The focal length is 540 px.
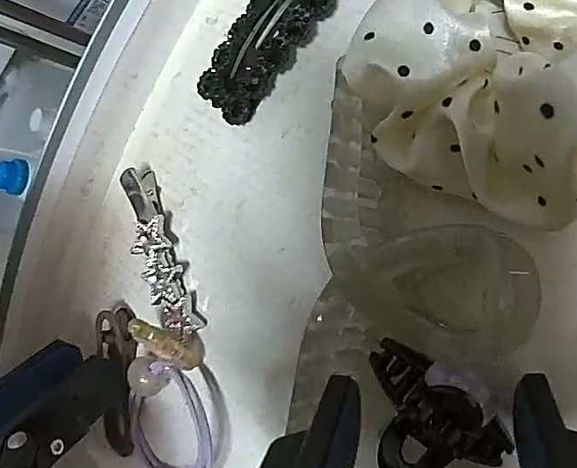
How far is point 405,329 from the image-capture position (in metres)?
0.129

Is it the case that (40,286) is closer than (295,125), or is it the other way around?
(295,125)

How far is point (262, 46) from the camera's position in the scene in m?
0.165

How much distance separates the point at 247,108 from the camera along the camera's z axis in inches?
6.61

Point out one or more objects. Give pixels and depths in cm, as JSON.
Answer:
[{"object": "polka-dot scrunchie", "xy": [527, 70], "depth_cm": 8.1}, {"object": "black beaded clip", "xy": [290, 18], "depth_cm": 16.1}]

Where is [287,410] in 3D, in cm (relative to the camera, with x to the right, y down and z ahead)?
(-0.2, 5.2, 15.7)

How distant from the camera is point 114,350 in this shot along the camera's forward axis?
194mm

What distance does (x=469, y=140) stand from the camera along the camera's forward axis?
104mm

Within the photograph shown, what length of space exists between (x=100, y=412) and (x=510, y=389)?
128 mm

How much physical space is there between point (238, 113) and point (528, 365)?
11.3 centimetres

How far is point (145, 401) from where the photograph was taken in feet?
0.617

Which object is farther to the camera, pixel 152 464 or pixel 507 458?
pixel 152 464

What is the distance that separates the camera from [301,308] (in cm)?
15.6

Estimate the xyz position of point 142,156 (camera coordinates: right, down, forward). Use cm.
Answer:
(-5.6, -2.9, 19.8)

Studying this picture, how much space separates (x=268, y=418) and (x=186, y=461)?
42 mm

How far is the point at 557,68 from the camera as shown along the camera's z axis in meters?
0.074

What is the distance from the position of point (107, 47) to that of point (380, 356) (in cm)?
13.9
